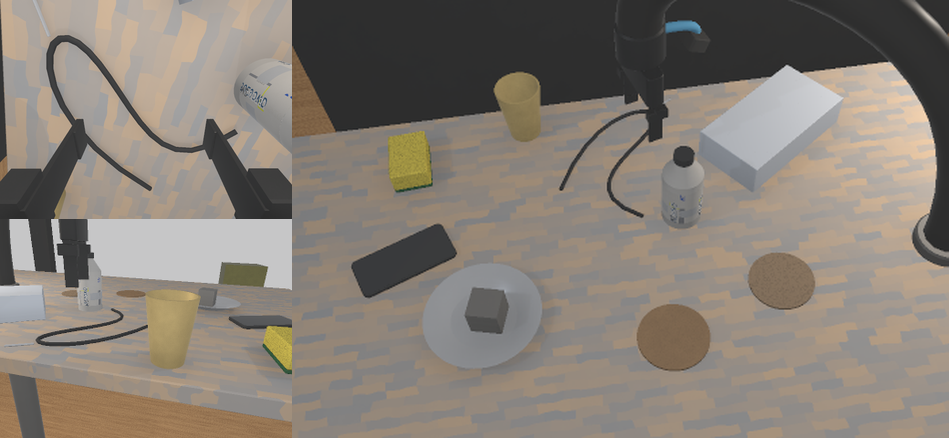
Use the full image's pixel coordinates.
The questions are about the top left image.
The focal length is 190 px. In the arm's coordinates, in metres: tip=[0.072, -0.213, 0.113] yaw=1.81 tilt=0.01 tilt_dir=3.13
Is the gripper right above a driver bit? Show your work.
Driver bit: pixel (41, 17)
Where the gripper would land: (144, 90)
Gap right in the picture ~ -0.099 m
Gap up in the picture ~ 0.075 m
Picture right, in the arm's axes = (cos(yaw), sin(yaw)) = (cos(1.81), sin(1.81)) = (-0.237, 0.972)
Picture up, in the arm's axes = (-sin(yaw), cos(yaw)) = (-0.972, -0.237)
Move = gap right * picture right + gap up * picture up = -0.099 * (-0.237, 0.972) + 0.075 * (-0.972, -0.237) = (-0.049, -0.114) m
Target = tip + move = (0.072, -0.213) + (-0.049, -0.114) = (0.023, -0.327) m
Distance to move = sqrt((-0.049)**2 + (-0.114)**2) = 0.124 m
Lined up (within 0.02 m)? 0.124 >= 0.02, so no
